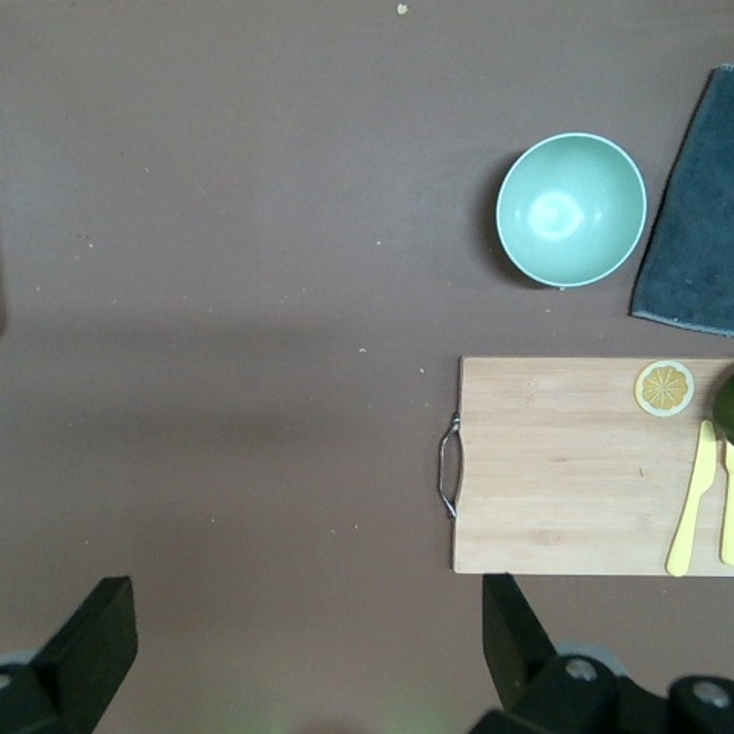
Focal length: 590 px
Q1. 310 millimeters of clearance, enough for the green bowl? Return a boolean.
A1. True

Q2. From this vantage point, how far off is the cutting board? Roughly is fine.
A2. 612 millimeters

